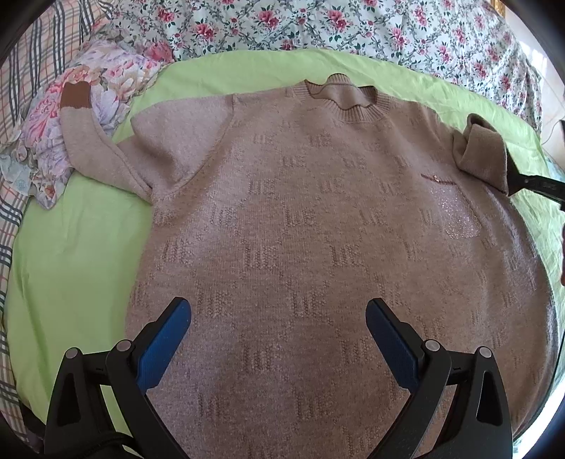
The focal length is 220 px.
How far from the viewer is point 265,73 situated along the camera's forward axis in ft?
1.065

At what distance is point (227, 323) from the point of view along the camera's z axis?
14.1cm

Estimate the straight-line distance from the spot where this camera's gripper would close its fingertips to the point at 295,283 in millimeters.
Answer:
29

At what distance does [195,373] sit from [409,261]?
0.626ft

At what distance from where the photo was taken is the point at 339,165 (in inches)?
8.78

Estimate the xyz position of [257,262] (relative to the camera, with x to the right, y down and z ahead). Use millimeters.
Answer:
(-15, 19, 166)

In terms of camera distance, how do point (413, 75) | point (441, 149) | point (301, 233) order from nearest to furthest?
point (301, 233)
point (441, 149)
point (413, 75)

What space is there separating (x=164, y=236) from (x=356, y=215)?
0.565ft

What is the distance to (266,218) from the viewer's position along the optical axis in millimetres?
187

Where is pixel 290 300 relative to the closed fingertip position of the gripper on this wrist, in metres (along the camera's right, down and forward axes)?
(0.009, 0.010, 0.020)

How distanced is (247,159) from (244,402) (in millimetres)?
221

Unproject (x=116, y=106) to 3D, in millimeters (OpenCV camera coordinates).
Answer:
(-346, -280, 307)

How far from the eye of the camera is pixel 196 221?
178mm

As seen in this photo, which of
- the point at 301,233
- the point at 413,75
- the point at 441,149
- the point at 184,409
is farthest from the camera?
the point at 413,75

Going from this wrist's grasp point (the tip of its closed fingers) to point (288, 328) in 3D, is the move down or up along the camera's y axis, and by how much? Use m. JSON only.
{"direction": "down", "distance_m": 0.028}

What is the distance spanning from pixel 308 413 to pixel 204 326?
94mm

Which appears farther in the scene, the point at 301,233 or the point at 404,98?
the point at 404,98

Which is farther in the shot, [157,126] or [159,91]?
[159,91]

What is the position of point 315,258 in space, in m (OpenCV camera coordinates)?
(0.029, 0.017, 0.167)

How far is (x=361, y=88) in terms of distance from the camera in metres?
0.301

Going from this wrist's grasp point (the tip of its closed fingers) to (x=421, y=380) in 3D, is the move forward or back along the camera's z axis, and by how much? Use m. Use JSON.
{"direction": "back", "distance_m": 0.081}

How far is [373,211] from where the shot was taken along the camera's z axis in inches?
7.57

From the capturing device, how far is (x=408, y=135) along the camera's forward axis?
0.265 meters

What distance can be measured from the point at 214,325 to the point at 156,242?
88mm

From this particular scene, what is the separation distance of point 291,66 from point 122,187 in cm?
36.4

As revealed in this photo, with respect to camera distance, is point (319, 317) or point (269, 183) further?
point (269, 183)

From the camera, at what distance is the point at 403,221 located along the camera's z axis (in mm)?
186
